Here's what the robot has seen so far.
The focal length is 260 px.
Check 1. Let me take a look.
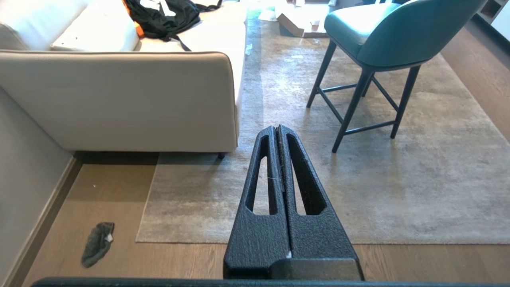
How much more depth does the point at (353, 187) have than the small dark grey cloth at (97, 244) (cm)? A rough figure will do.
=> 17
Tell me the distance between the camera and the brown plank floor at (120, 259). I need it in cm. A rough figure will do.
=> 107
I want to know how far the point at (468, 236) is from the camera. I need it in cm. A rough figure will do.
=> 115
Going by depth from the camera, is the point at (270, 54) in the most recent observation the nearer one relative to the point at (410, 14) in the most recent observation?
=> nope
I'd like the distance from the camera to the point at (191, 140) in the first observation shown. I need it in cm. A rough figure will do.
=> 116
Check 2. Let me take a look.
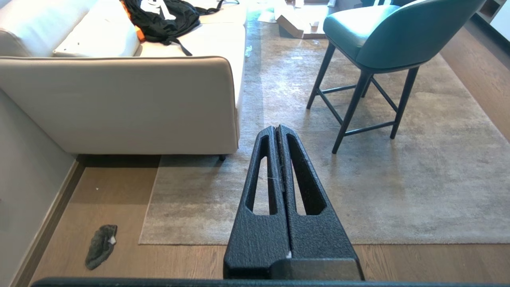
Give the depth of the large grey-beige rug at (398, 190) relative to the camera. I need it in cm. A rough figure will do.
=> 127
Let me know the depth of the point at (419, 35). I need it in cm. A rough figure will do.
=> 90
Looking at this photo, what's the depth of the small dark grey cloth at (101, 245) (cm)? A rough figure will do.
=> 111
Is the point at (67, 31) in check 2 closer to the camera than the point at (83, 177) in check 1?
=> yep
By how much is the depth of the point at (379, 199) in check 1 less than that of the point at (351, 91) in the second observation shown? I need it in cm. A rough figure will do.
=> 48
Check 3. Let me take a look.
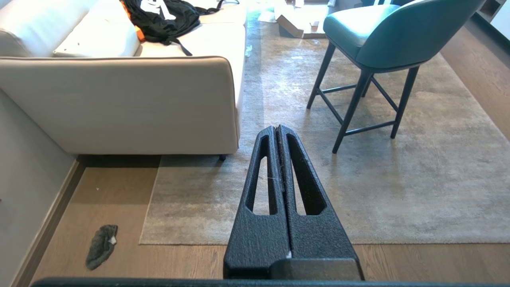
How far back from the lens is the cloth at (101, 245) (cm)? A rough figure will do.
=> 111
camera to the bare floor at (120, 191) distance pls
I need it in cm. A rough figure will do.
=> 128
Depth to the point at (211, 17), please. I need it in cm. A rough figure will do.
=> 153
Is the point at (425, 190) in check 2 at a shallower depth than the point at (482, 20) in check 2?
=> yep
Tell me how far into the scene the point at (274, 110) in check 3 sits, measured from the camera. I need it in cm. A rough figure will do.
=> 161
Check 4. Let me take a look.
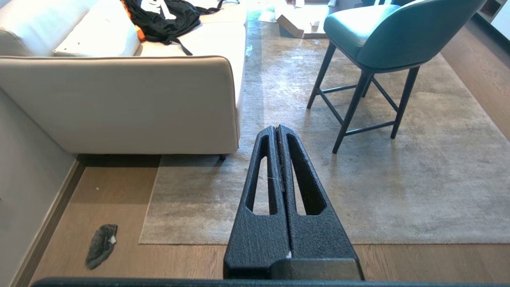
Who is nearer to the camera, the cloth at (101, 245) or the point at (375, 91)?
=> cloth at (101, 245)
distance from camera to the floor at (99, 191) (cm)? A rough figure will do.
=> 128
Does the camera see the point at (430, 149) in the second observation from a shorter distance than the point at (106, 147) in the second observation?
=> nope
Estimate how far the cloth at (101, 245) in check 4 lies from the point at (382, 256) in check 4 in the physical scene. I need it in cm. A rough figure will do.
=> 122
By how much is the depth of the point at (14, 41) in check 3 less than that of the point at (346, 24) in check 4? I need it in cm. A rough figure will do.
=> 26
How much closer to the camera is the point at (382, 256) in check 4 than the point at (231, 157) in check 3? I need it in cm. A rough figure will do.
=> 30
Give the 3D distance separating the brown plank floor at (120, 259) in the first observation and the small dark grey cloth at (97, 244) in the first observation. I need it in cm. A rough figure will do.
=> 13
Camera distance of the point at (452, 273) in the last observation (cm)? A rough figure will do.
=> 106
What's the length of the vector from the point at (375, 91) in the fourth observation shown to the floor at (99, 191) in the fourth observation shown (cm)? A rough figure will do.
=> 176
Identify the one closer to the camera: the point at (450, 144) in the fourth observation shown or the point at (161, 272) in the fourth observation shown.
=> point at (161, 272) in the fourth observation shown
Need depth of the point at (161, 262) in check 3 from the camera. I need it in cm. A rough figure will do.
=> 108
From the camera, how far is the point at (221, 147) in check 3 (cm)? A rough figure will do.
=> 120
